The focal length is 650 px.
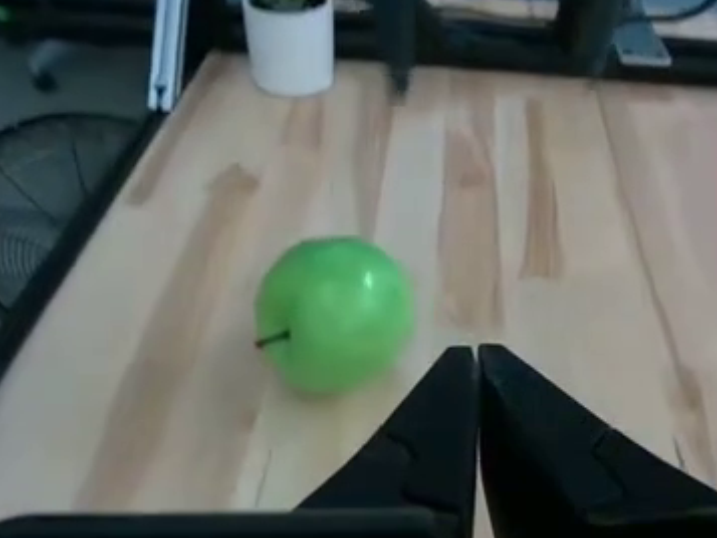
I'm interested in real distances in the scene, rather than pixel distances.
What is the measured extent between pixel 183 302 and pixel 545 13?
49.9cm

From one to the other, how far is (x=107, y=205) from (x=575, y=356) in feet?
1.09

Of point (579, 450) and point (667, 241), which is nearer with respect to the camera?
point (579, 450)

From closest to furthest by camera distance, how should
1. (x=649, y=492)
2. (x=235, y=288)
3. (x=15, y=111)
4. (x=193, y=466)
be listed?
(x=649, y=492)
(x=193, y=466)
(x=235, y=288)
(x=15, y=111)

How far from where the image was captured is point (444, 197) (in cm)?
48.3

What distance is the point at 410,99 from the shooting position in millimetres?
587

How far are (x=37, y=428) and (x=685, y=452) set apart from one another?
0.33 meters

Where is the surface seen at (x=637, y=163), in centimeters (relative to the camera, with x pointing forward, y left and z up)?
(51.3, -22.8, 8.6)

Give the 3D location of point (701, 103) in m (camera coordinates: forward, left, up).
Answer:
(0.585, -0.324, 0.157)

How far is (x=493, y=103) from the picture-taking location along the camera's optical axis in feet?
1.91

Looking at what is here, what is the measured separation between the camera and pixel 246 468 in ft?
1.07

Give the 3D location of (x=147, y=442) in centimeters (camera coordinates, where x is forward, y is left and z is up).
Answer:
(33.9, 10.5, -8.7)

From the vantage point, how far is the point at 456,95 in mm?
594

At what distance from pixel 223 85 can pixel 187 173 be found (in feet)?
0.45

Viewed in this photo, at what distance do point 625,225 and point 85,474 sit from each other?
0.37 meters

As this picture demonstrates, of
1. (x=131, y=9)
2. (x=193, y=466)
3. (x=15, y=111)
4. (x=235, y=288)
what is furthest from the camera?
(x=15, y=111)

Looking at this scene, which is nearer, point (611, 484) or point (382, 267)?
point (611, 484)

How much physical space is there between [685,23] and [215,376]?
62.0cm

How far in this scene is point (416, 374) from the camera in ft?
1.20

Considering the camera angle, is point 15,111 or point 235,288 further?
point 15,111

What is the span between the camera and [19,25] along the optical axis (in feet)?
2.19

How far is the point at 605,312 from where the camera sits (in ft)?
1.31

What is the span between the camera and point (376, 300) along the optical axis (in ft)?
1.07
